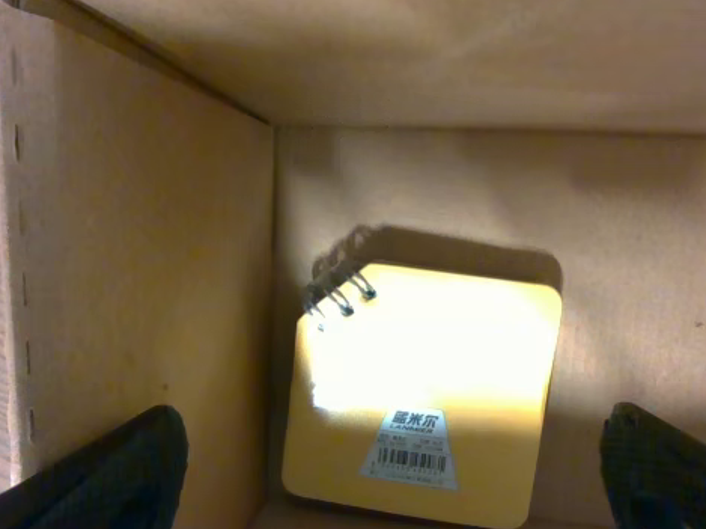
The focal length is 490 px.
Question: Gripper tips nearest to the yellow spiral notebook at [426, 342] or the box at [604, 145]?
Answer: the yellow spiral notebook

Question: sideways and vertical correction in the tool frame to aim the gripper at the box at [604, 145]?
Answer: 6.7 cm to the right and 4.2 cm up

